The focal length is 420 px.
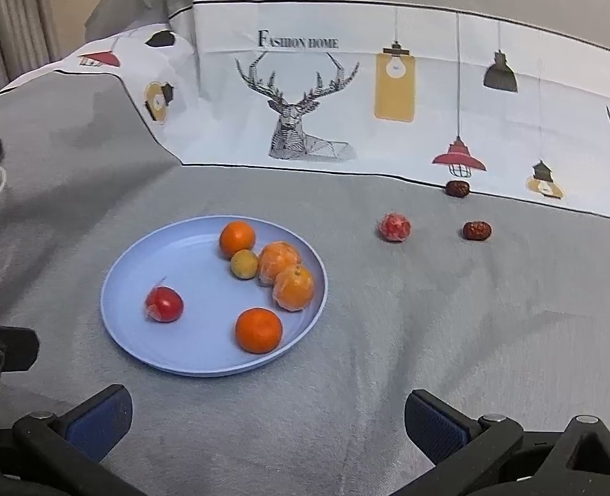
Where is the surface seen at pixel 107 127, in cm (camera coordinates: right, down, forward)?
(-23.2, -15.0, 45.0)

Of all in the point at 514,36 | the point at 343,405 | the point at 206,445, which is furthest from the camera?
the point at 514,36

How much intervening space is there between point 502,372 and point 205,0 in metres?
0.663

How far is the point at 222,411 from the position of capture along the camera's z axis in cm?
27.8

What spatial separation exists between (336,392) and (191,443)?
0.366ft

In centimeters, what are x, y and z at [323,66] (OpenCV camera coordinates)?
(3.2, -28.3, 61.5)

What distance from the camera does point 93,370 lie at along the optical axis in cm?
29.1

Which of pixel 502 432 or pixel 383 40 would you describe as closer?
pixel 502 432

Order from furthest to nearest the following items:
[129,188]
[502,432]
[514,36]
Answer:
[514,36]
[129,188]
[502,432]

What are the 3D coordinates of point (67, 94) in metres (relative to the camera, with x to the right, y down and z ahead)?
(-0.276, -0.191, 0.420)

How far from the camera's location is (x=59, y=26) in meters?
0.855

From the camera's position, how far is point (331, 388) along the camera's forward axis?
298 millimetres

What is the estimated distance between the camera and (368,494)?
0.738 ft

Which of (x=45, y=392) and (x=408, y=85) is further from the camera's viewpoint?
(x=408, y=85)

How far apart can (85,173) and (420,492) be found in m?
0.440

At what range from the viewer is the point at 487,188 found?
0.538m

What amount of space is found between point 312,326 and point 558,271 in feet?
0.946

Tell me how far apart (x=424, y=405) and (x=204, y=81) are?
642 mm

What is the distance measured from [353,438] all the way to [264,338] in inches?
3.94

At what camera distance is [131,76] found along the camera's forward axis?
50.7cm

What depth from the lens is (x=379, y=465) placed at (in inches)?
9.51

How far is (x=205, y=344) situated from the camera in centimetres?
32.4

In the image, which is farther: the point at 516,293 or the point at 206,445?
the point at 516,293
